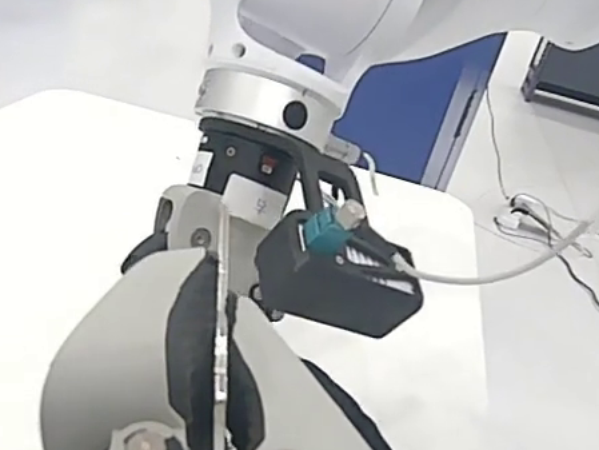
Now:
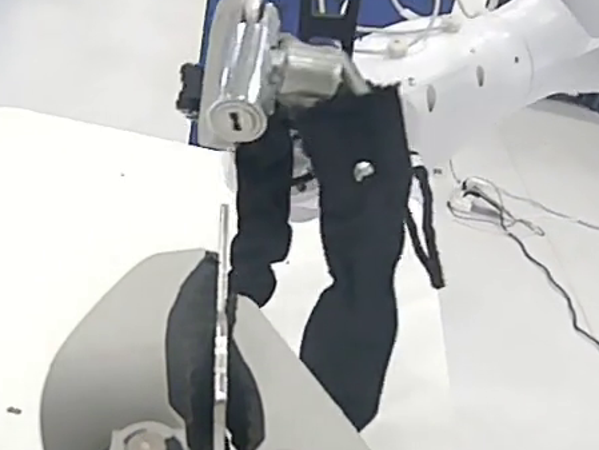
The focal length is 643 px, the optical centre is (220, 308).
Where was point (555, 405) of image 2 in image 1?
[591, 426]
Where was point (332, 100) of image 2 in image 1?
moved
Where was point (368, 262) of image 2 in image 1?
moved
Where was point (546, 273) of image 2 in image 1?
[591, 295]
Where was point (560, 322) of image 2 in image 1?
out of view
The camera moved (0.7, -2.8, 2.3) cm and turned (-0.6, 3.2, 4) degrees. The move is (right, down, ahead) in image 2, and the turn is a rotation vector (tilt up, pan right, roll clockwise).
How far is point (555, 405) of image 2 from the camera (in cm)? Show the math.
Match in image 1: (591, 426)
Lens distortion: too large to triangulate
Estimated depth ≈ 151.1 cm
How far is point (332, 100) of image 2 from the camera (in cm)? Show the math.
Match in image 1: it moved, so can't triangulate
Estimated depth ≈ 21.6 cm
